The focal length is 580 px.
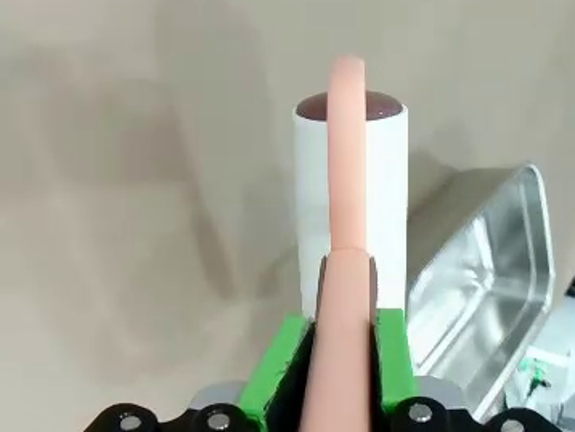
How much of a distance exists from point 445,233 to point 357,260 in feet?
0.542

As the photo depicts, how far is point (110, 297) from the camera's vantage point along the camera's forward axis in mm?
232

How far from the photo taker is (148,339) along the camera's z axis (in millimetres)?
246

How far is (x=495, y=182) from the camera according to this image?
0.354 meters

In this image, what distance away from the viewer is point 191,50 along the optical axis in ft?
0.811

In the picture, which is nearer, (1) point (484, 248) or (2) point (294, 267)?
(2) point (294, 267)

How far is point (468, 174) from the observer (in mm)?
396

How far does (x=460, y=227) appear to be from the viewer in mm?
319

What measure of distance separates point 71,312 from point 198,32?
0.131m

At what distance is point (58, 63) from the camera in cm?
20.7

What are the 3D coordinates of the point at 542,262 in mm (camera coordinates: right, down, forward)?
(192, 37, 413)

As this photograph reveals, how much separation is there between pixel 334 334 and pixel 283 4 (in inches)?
7.64

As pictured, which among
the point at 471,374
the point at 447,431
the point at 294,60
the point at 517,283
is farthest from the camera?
the point at 517,283

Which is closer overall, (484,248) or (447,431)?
(447,431)

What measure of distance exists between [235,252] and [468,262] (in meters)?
0.224

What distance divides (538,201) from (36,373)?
337mm

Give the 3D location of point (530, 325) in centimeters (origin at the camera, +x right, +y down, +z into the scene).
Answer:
(17.8, 8.2, 39.9)

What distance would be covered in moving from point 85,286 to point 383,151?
0.417ft

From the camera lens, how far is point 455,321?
42.0 centimetres

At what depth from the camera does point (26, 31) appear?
196 millimetres

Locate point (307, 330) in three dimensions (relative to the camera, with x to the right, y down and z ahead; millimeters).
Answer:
(5, 30, 149)

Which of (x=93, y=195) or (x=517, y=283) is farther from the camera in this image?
(x=517, y=283)

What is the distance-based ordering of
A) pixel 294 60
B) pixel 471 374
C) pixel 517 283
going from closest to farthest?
pixel 294 60
pixel 471 374
pixel 517 283
